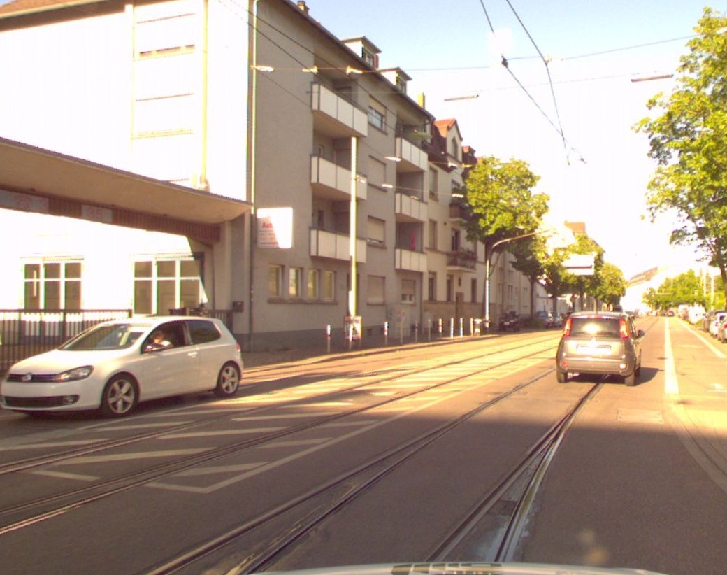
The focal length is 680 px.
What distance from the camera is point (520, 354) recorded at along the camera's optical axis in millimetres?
22442

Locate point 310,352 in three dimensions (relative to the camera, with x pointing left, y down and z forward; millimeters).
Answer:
(1732, 2212, 23281)

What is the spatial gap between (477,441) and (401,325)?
21617 mm

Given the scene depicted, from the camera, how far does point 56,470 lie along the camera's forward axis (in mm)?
6587

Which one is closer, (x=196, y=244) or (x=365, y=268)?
(x=196, y=244)

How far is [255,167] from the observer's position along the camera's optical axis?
23.7 m

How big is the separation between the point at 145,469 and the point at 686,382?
11.7m

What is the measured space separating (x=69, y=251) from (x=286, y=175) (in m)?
8.53

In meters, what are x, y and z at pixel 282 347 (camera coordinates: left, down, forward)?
(2.82, 2.17, 24.94)

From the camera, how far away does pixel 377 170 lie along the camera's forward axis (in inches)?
1315

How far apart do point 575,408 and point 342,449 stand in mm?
4869

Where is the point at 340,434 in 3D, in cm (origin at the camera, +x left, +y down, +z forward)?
(26, 173, 808)

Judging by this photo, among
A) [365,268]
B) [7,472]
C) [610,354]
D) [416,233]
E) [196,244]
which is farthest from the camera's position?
[416,233]

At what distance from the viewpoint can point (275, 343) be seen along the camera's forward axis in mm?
24880

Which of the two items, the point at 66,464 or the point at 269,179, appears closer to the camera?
the point at 66,464

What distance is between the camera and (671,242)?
134ft

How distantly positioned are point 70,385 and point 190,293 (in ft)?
66.5

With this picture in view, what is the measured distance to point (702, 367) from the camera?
1825 centimetres

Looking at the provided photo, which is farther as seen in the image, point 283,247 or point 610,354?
point 283,247

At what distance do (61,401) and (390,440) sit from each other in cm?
477

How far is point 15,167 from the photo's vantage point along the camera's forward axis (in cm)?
1590

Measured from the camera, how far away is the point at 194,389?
11.7m

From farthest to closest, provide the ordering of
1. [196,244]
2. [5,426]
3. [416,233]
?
[416,233] → [196,244] → [5,426]
